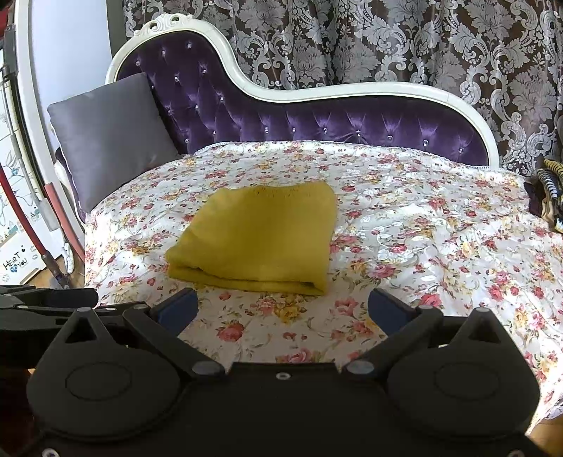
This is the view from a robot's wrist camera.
Question: Can you see whether the spot at (416, 249) or the spot at (311, 310) is farther from the camera?
Answer: the spot at (416, 249)

Question: What's the depth of the spot at (481, 139) in this frame? A rough figure will do. Spell it out.
Answer: fifty centimetres

Question: As seen in the photo, which lies farther from the camera: the spot at (261, 20) or the spot at (266, 195)?
Answer: the spot at (261, 20)

Question: Could you estimate how far the spot at (448, 326) is from the camera? A rough figure will do. Spell it out.
Answer: eight centimetres

Question: Depth estimate for the spot at (264, 234), please. A rough figure will do. Spell it out.
Answer: thirty-two centimetres

Question: how far apart the spot at (311, 310) and the spot at (266, 195)
A rough figure will do. Spell it out.
Answer: twenty-two centimetres

